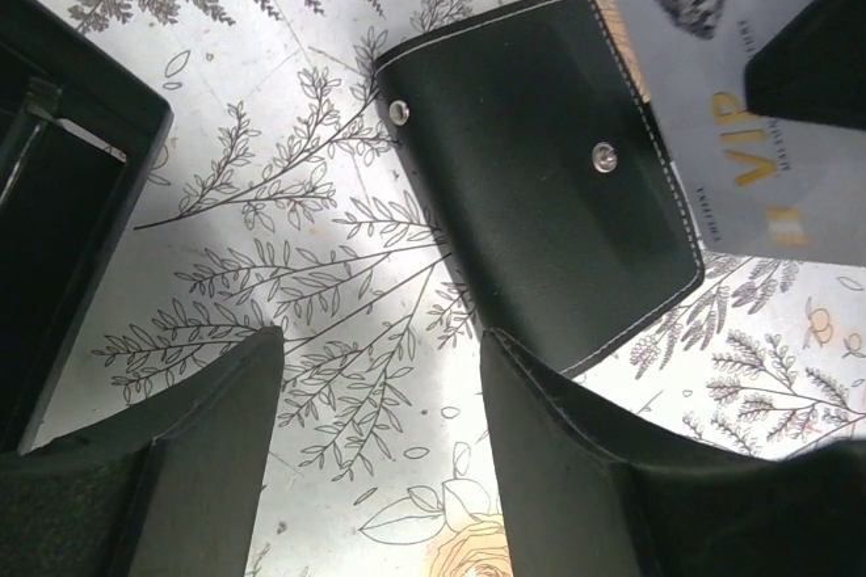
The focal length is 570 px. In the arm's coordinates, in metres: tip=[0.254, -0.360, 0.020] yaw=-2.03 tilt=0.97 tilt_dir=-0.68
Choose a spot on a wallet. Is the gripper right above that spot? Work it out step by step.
Wallet: pixel (533, 151)
Going straight down, the gripper lands at: (369, 336)
Error right in the image: about 0.043 m
Error up in the image: about 0.053 m
Image right, in the arm's axes = (cos(yaw), sin(yaw)) = (cos(-2.03), sin(-2.03)) = (-0.443, -0.896)
Image up, in the arm's axes = (-sin(yaw), cos(yaw)) = (0.896, -0.443)
Move = error right * image right + error up * image up = 0.043 * (-0.443, -0.896) + 0.053 * (0.896, -0.443) = (0.028, -0.062) m
New position = tip + move = (0.254, -0.360) + (0.028, -0.062) = (0.282, -0.422) m
Distance to move = sqrt(0.028^2 + (-0.062)^2) = 0.068 m
Lined up (within 0.02 m)? 0.068 >= 0.02, so no
